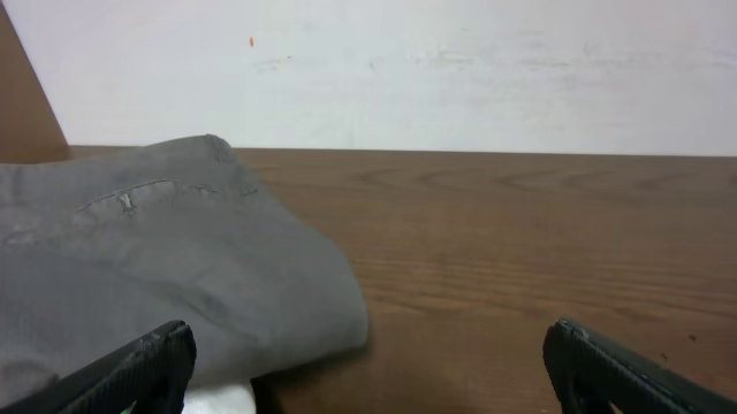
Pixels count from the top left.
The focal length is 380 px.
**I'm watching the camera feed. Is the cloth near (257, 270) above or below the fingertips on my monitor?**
In the frame, the cloth near (257, 270) is above the fingertips.

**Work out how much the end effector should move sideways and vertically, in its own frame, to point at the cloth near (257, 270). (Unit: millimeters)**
Shift 65 millimeters left and 55 millimeters down.

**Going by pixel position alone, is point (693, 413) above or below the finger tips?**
Point (693, 413) appears below the finger tips in the picture.

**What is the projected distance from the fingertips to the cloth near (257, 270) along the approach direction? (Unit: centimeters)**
10.6 centimeters in the pointing direction.

